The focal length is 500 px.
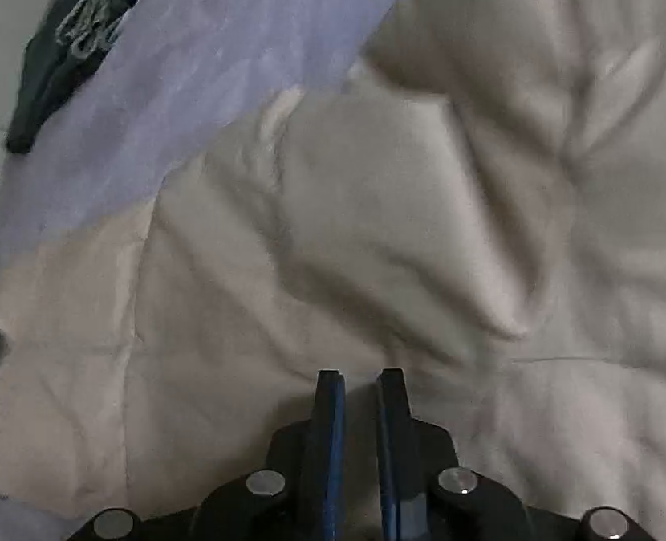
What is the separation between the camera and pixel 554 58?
99 mm

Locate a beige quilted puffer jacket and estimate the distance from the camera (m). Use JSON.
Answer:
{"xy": [648, 195], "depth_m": 0.084}

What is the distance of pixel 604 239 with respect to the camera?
0.298 feet

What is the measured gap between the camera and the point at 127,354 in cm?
19.2

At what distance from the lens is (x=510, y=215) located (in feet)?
0.351

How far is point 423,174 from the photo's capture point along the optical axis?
0.392 feet

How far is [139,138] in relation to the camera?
0.304m

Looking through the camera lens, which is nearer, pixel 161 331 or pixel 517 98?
pixel 517 98

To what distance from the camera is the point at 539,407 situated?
0.095 m

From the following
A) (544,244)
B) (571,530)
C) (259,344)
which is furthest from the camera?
(259,344)

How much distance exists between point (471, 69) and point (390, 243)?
50 mm

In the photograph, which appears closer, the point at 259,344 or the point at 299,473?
the point at 299,473

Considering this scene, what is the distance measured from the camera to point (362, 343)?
0.130 metres

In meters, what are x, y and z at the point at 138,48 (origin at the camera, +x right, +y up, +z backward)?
(-0.163, 0.181, -0.358)

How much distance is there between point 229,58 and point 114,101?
7.14 inches

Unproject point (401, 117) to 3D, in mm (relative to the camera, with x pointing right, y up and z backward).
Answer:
(18, 41, -128)

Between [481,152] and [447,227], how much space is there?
0.022 metres

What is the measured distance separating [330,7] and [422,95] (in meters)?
0.093
